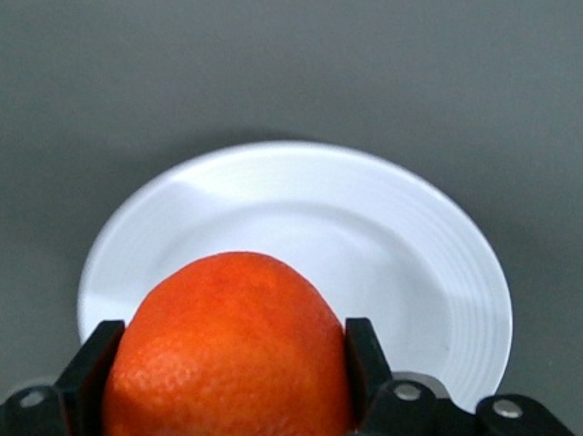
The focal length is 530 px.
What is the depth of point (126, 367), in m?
0.128
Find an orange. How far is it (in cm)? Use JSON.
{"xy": [228, 382], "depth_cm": 12.1}
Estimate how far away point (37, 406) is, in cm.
10.9
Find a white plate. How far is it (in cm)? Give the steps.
Location: (391, 251)
Edge pixels: (106, 223), (509, 298)
Size in the image = sqrt((509 - 106)**2 + (298 - 223)**2) = 410 px
True size ~ 20.2 cm
Depth = focal length * true size / size in the image = 530 * 20.2 / 410 = 26.1 cm
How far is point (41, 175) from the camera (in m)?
0.282
